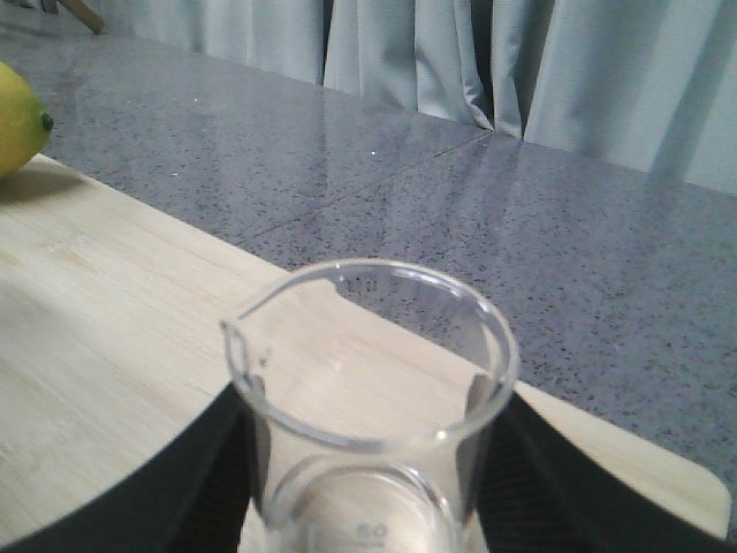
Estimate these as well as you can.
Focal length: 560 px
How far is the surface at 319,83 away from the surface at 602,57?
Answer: about 29.2 cm
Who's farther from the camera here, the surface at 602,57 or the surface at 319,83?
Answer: the surface at 319,83
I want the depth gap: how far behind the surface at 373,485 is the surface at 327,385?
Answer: about 6.3 cm
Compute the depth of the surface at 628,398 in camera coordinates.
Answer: about 20.9 cm
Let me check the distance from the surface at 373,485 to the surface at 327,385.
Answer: about 6.4 cm
